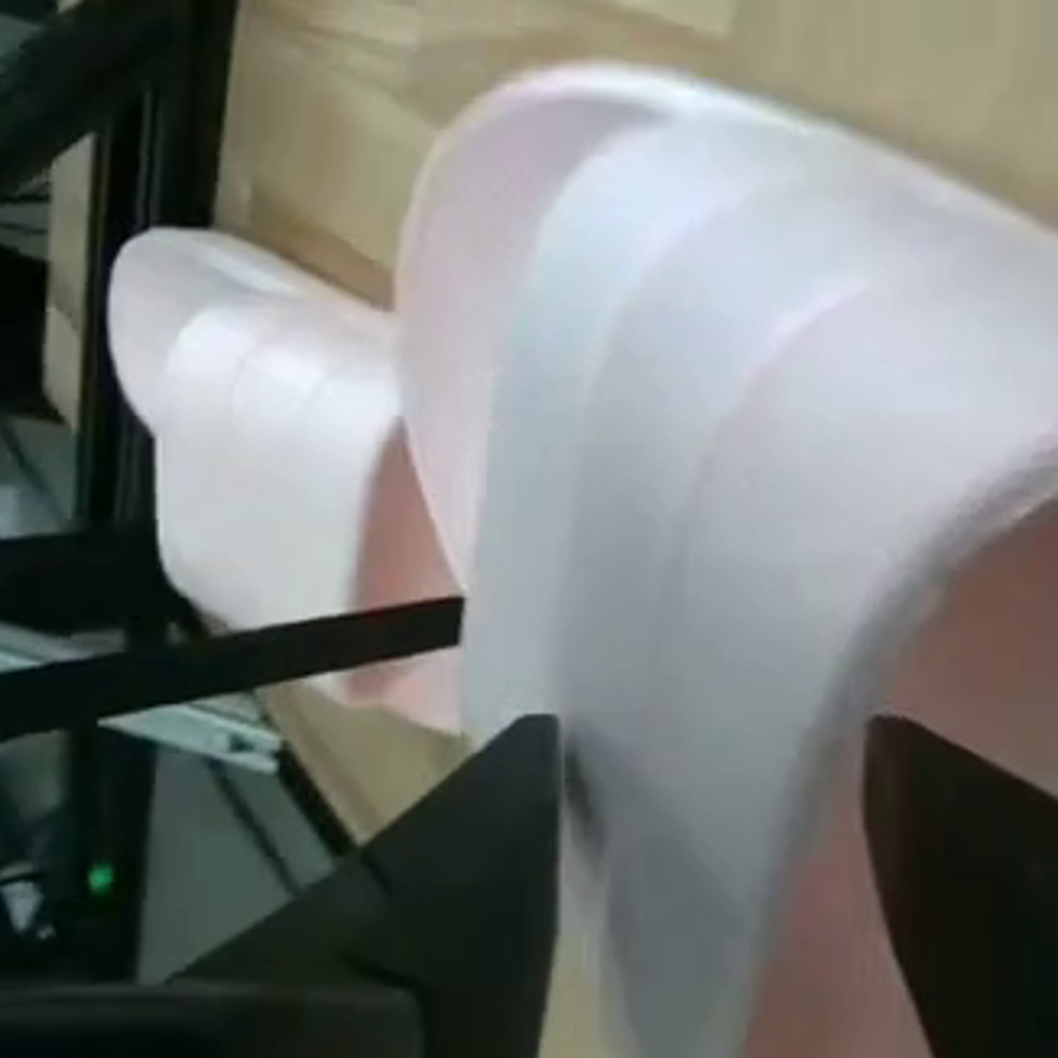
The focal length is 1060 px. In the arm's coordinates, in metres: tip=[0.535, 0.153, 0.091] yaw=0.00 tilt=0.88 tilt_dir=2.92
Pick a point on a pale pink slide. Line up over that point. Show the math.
Pale pink slide: at (825, 465)
Going straight down, the gripper lands at: (738, 752)
Gap right in the image ≈ 0.014 m
Gap up in the image ≈ 0.031 m
Image right, in the arm's axes = (cos(yaw), sin(yaw)) = (cos(0.00), sin(0.00)) = (1.000, 0.000)
Image up, in the arm's axes = (-sin(yaw), cos(yaw)) = (0.000, 1.000)
Move = gap right × image right + gap up × image up = 0.014 × (1.000, 0.000) + 0.031 × (0.000, 1.000) = (0.014, 0.031) m
New position = tip + move = (0.535, 0.153) + (0.014, 0.031) = (0.549, 0.184) m
Distance to move = √(0.014² + 0.031²) = 0.034 m
Lined up before moving (within 0.02 m)? 0.034 ≥ 0.02, so no
